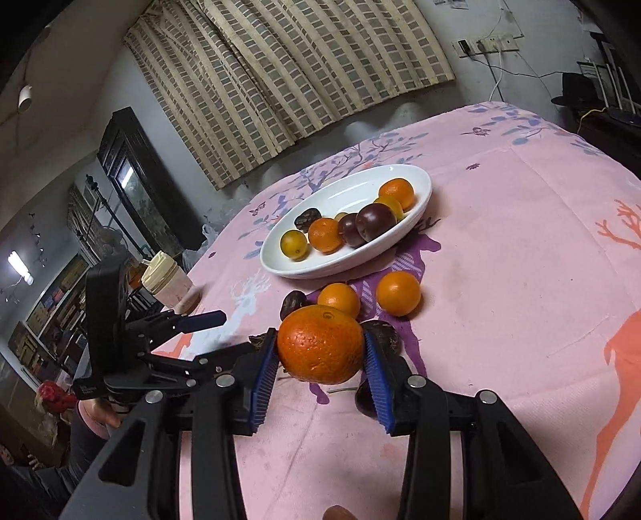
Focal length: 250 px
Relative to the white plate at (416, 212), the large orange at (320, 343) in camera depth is closer.
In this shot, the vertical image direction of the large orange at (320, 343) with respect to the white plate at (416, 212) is down.
